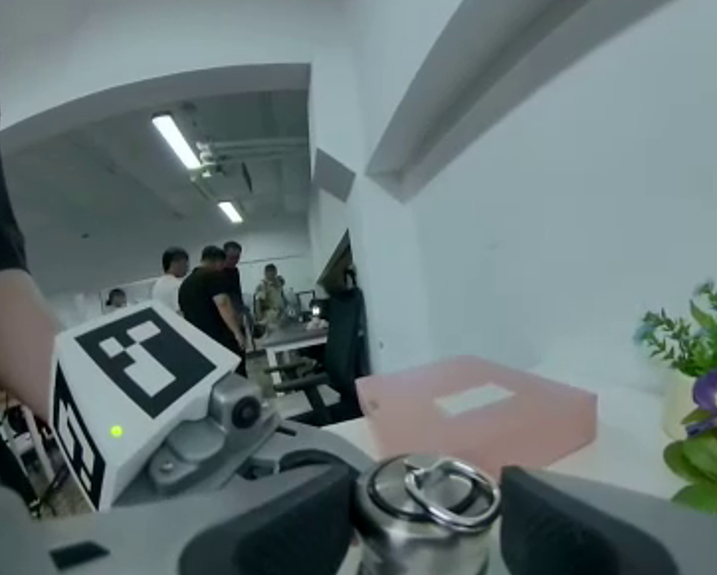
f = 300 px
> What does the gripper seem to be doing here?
It seems to be grasping, or about to grasp, a shiny metal object with a ring on top.
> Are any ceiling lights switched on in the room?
Yes, bright lights are glowing on the ceiling in the background.
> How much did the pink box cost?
I can't tell the price of the pink box from the photo.
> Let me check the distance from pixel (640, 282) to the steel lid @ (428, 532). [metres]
Estimated: 0.48m.
